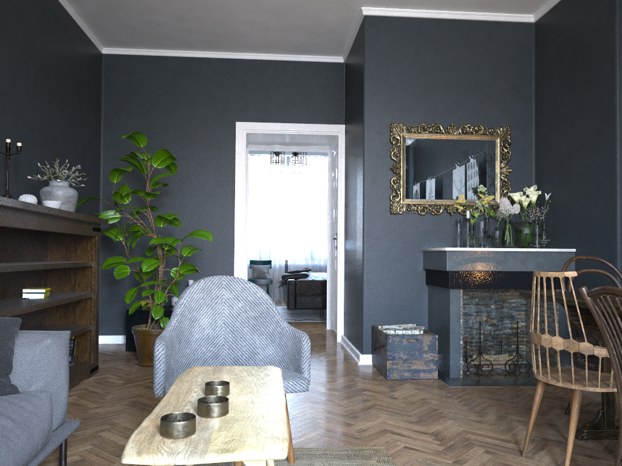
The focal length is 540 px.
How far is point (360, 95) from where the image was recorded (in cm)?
472

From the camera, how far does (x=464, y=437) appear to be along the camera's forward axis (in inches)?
107

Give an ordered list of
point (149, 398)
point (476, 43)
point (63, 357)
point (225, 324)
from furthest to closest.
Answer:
1. point (476, 43)
2. point (149, 398)
3. point (225, 324)
4. point (63, 357)

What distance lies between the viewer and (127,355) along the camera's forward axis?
4.77 m

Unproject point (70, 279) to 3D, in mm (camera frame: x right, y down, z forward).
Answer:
(-1821, 286, 4071)

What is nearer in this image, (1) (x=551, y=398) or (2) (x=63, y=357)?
(2) (x=63, y=357)

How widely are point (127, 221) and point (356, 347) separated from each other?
2.64 metres

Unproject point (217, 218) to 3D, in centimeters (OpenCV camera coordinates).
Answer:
(-97, -24, 556)

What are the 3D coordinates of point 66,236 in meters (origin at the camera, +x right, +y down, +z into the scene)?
(-1.85, -0.04, 4.08)

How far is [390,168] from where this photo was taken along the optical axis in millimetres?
4558

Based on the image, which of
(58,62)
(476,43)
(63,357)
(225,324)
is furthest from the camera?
(476,43)

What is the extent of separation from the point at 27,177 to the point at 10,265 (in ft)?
4.26

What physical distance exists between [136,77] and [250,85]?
1159 mm

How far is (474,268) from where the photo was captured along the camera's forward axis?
3976mm

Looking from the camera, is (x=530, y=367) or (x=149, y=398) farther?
(x=530, y=367)

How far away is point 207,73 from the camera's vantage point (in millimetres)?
5580

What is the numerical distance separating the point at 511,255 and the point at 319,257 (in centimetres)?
629

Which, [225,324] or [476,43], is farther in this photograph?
[476,43]

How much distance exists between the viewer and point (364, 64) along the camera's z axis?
15.0 ft

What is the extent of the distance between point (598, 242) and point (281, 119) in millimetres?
3245

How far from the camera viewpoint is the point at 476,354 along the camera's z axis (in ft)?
14.9

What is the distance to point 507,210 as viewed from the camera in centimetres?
425

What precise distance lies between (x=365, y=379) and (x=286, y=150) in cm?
346
